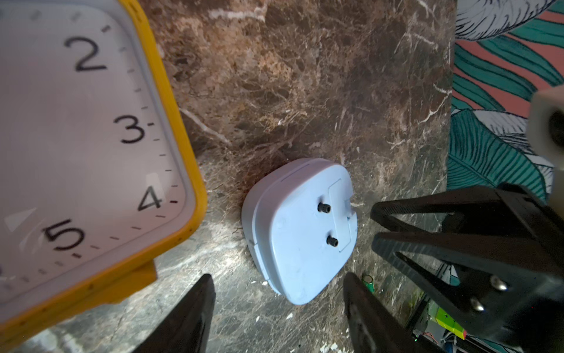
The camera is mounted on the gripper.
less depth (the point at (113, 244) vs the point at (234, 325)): The point at (113, 244).
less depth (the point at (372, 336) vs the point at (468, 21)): The point at (372, 336).
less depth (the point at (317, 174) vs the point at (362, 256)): The point at (317, 174).
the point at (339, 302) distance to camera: 25.0cm.
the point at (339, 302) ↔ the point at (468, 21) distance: 60.7cm.
